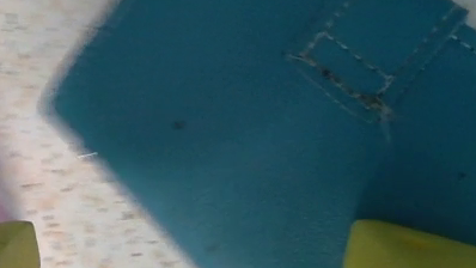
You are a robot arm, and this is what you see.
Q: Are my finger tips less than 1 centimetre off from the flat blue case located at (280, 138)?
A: Nope
